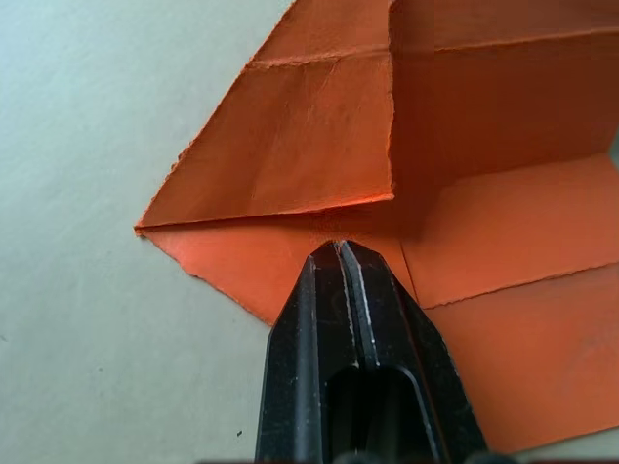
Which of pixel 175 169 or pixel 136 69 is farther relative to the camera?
pixel 136 69

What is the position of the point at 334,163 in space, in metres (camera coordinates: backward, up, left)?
(-0.101, 0.018, -0.007)

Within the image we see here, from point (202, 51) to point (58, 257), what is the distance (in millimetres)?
87

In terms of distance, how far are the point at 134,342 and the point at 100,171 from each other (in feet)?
0.18

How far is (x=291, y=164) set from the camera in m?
0.10

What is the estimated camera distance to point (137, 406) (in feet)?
0.29

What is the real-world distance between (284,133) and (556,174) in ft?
0.27

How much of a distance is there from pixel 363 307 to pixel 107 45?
142mm

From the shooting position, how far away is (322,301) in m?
0.07

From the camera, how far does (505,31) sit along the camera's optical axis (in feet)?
0.30

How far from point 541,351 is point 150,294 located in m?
0.10

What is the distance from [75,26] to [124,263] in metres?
0.11

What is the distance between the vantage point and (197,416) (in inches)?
3.43

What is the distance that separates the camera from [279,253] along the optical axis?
10.3 centimetres

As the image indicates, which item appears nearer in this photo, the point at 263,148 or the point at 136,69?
the point at 263,148

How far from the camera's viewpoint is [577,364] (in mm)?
92

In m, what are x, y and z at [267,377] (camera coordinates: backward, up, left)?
(-0.060, -0.023, 0.007)

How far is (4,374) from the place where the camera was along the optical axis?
9.1cm

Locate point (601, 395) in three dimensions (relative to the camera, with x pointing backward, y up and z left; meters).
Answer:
(-0.089, -0.038, -0.069)

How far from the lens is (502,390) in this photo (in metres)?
0.09

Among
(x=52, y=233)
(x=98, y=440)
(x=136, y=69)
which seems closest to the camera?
(x=98, y=440)

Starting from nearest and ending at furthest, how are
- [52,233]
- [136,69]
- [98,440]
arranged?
1. [98,440]
2. [52,233]
3. [136,69]

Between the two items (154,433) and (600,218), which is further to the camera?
(600,218)
